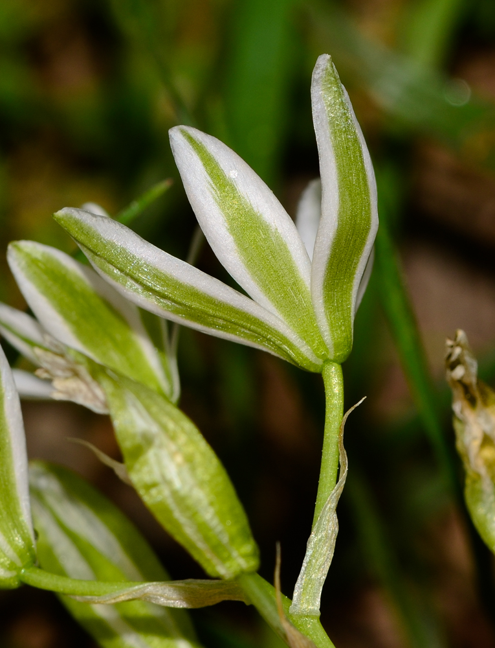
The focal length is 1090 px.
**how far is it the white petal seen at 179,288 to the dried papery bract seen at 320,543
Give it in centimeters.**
about 1.9 centimeters

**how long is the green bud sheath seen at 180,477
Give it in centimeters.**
about 1.6 centimeters

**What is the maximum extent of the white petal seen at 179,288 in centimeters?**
about 2.0 centimeters

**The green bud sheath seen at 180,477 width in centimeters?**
about 0.6 centimeters

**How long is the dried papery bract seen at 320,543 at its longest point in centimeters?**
about 1.5 centimeters

